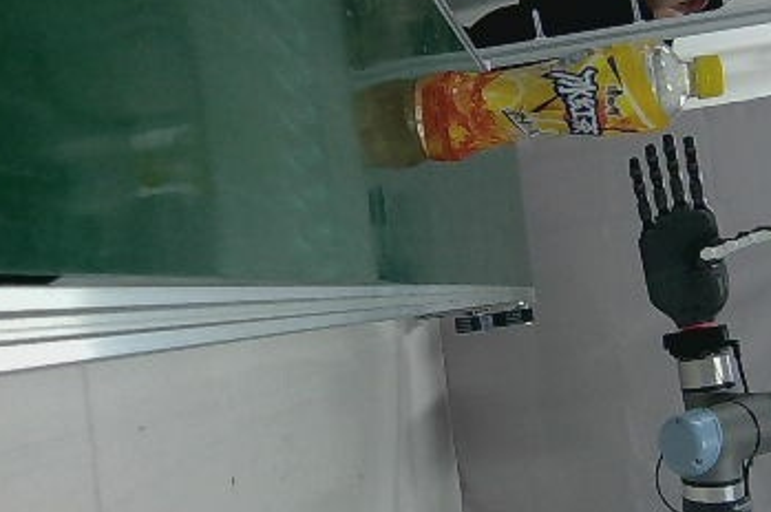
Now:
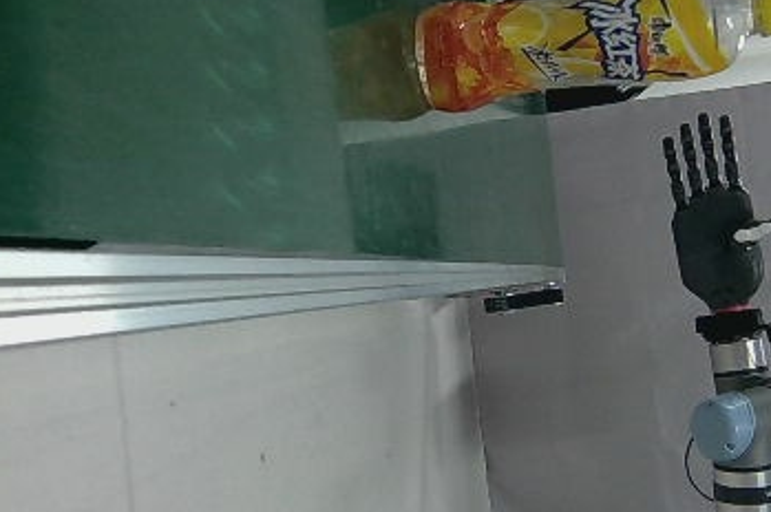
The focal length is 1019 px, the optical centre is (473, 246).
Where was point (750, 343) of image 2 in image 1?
[716, 359]
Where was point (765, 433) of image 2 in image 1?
[733, 448]
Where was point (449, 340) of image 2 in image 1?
[421, 361]
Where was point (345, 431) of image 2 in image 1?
[316, 453]
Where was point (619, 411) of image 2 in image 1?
[591, 428]
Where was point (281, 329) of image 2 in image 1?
[251, 353]
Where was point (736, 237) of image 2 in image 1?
[702, 255]
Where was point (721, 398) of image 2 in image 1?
[689, 414]
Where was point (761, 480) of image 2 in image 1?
[728, 494]
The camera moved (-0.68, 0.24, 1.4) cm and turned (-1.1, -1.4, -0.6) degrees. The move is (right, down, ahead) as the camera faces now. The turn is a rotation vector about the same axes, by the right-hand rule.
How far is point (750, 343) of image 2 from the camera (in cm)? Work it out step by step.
Same point in image 1: (716, 359)
Lens distortion: small
With the camera's turn undone = (716, 359) rotated by (1.1, 1.4, 0.6) degrees = (741, 343)
Parallax in x = 741 - 750 = -9 px, too small to triangulate
Depth ≈ 133.1 cm
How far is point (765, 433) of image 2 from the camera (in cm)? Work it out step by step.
Same point in image 1: (733, 448)
Lens distortion: small
With the camera's turn undone = (733, 448) rotated by (1.1, 1.4, 0.6) degrees = (757, 432)
Parallax in x = 757 - 765 = -8 px, too small to triangulate
Depth ≈ 121.7 cm
